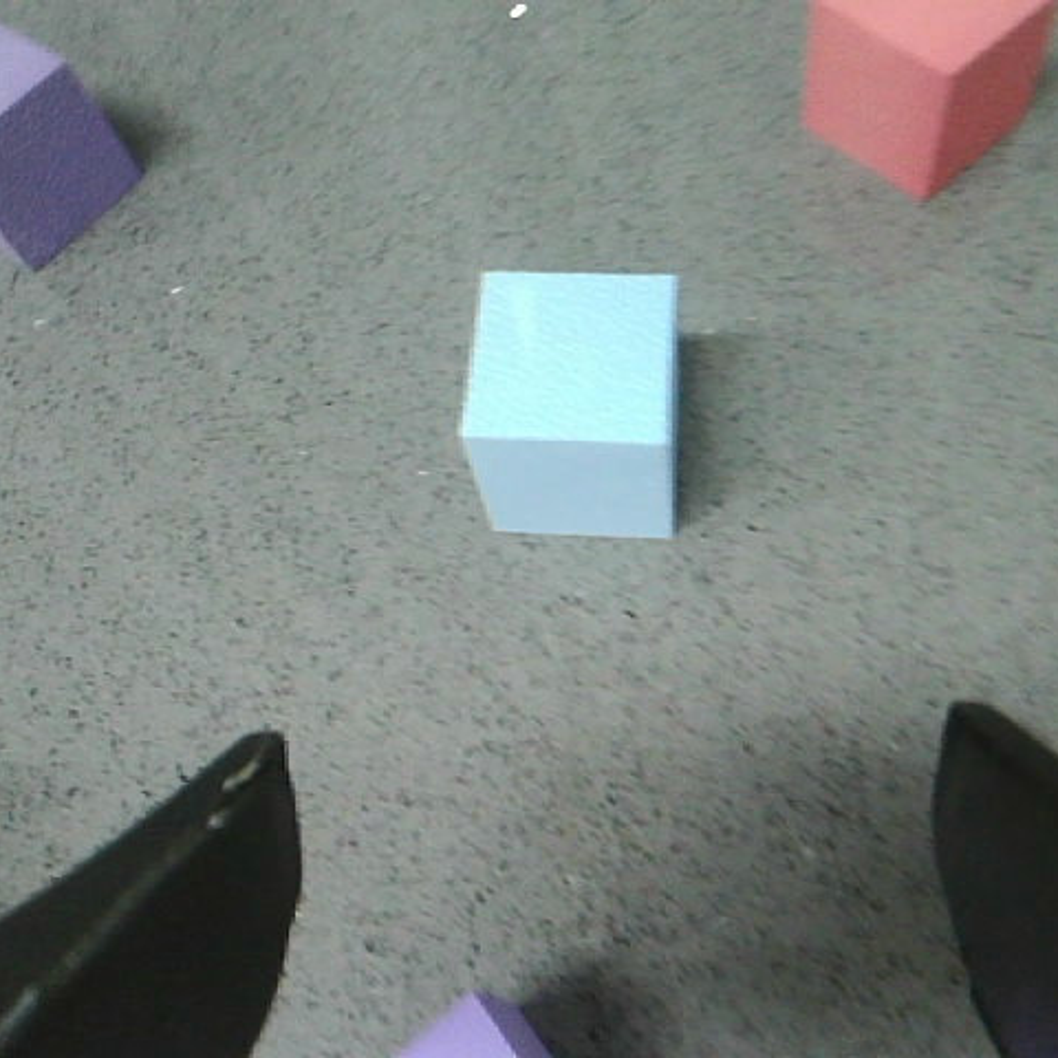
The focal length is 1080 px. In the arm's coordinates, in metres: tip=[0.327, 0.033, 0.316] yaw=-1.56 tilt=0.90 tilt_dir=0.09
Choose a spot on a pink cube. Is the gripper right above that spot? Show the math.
Pink cube: pixel (913, 82)
Spot straight below the gripper: (713, 1014)
Gap right in the picture ≈ 0.088 m
Gap up in the picture ≈ 0.283 m
Picture right, in the arm's axes = (cos(yaw), sin(yaw)) = (cos(-1.56), sin(-1.56)) = (0.011, -1.000)
Picture up, in the arm's axes = (-sin(yaw), cos(yaw)) = (1.000, 0.011)
Move = gap right * picture right + gap up * picture up = 0.088 * (0.011, -1.000) + 0.283 * (1.000, 0.011) = (0.284, -0.085) m
Goal = tip + move = (0.327, 0.033) + (0.284, -0.085) = (0.611, -0.052) m
Length of the move = sqrt(0.284^2 + (-0.085)^2) = 0.296 m
Lined up (within 0.02 m)? 0.296 >= 0.02, so no
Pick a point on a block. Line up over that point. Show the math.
Block: pixel (12, 148)
Spot straight below the gripper: (713, 1014)
Gap right in the picture ≈ -0.234 m
Gap up in the picture ≈ 0.286 m
Picture right, in the arm's axes = (cos(yaw), sin(yaw)) = (cos(-1.56), sin(-1.56)) = (0.011, -1.000)
Picture up, in the arm's axes = (-sin(yaw), cos(yaw)) = (1.000, 0.011)
Move = gap right * picture right + gap up * picture up = -0.234 * (0.011, -1.000) + 0.286 * (1.000, 0.011) = (0.283, 0.237) m
Goal = tip + move = (0.327, 0.033) + (0.283, 0.237) = (0.610, 0.270) m
Length of the move = sqrt(0.283^2 + 0.237^2) = 0.369 m
Lined up to begin with (within 0.02 m)? 0.369 >= 0.02, so no
